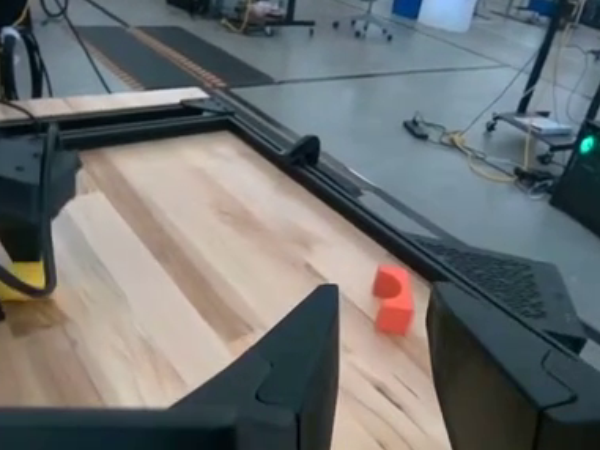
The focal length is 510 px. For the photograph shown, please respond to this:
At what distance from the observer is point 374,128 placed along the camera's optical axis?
3.695 m

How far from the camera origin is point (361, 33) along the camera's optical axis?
6.255 m

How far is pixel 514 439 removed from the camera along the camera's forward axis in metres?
0.064

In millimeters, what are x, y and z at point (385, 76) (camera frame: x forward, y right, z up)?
(4946, 844, 1460)

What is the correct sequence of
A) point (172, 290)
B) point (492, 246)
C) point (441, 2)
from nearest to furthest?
point (172, 290)
point (492, 246)
point (441, 2)

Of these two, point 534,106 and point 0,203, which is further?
point 534,106

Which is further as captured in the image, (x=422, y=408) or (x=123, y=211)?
(x=123, y=211)

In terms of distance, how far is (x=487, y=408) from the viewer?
0.072 metres

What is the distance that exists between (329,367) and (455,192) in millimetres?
3079

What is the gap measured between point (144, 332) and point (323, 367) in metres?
0.382

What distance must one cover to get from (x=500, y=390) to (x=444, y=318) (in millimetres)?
23

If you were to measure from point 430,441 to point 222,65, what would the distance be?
434.6cm

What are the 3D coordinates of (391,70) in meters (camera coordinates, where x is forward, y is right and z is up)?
(5.159, 0.945, 1.590)

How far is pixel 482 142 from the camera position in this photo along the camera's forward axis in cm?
381.9

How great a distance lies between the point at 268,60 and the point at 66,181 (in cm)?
461.5

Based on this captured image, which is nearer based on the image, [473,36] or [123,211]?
[123,211]

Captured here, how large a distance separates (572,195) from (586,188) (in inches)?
4.28

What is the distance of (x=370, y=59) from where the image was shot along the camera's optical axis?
538.1 cm

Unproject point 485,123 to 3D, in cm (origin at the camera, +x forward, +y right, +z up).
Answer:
(419.9, 157.7, 85.9)

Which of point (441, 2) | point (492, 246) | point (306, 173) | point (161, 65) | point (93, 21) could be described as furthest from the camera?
point (441, 2)

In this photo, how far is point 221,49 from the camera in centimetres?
479.6

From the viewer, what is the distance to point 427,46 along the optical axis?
606.4 cm

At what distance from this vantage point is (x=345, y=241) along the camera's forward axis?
590mm
